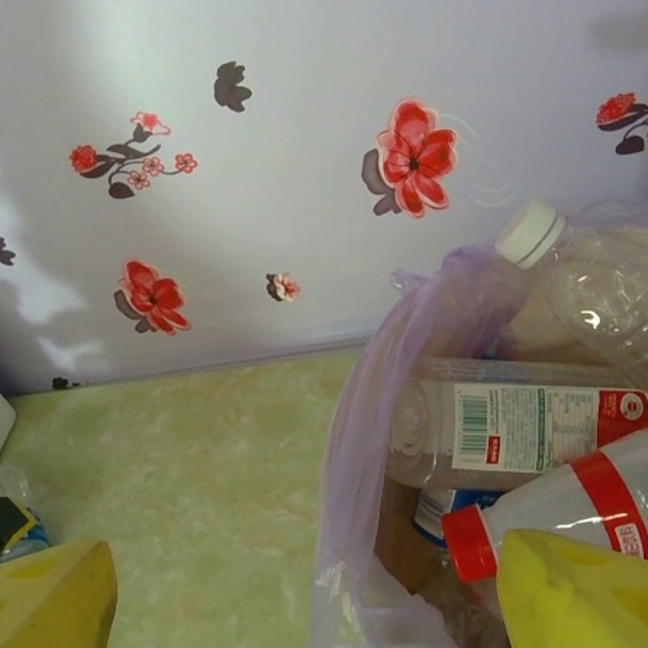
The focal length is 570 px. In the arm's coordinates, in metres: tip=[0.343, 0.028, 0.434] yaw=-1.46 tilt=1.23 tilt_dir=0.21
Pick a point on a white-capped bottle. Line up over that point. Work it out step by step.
White-capped bottle: at (640, 302)
Where the gripper would land: below the picture
Error right in the picture ≈ 0.149 m
Error up in the picture ≈ 0.190 m
Picture right, in the arm's axes = (cos(yaw), sin(yaw)) = (cos(-1.46), sin(-1.46)) = (0.111, -0.994)
Picture up, in the arm's axes = (-sin(yaw), cos(yaw)) = (0.994, 0.111)
Move = error right × picture right + error up × picture up = 0.149 × (0.111, -0.994) + 0.190 × (0.994, 0.111) = (0.205, -0.127) m
Goal = tip + move = (0.343, 0.028) + (0.205, -0.127) = (0.548, -0.099) m
Distance to move = √(0.205² + (-0.127)²) = 0.241 m
Lined up to begin with (within 0.02 m)? 0.241 ≥ 0.02, so no
